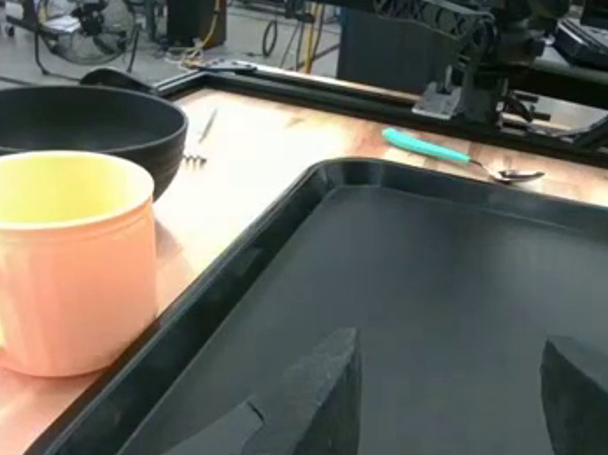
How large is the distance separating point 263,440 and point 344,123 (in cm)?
71.0

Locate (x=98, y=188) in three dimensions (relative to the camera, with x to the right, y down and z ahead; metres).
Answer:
(-0.106, -0.020, 0.322)

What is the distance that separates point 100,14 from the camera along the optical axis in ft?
14.683

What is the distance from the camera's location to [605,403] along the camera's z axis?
0.071 meters

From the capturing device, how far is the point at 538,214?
510 mm

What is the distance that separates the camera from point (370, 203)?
51.2cm

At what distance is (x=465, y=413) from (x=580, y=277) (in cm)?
19.5

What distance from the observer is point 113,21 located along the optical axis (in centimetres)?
455.8

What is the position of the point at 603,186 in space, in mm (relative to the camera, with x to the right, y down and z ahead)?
(353, -50, 626)

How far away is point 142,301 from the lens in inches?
12.12

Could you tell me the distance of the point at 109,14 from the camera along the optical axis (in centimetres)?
454.1

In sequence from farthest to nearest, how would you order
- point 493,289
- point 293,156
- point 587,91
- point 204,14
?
point 204,14
point 587,91
point 293,156
point 493,289

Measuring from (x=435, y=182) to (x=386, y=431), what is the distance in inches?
12.33

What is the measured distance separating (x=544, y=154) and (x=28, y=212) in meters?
0.628

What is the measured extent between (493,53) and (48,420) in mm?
600

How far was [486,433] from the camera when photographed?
0.274 meters

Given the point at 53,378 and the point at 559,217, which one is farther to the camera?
the point at 559,217

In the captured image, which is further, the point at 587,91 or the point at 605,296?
the point at 587,91

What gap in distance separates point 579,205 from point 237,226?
12.24 inches

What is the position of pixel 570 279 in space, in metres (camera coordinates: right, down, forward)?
(0.206, 0.040, 0.411)

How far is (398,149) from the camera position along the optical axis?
0.691 metres

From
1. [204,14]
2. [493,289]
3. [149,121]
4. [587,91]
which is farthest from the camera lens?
[204,14]

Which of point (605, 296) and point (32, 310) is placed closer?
point (32, 310)
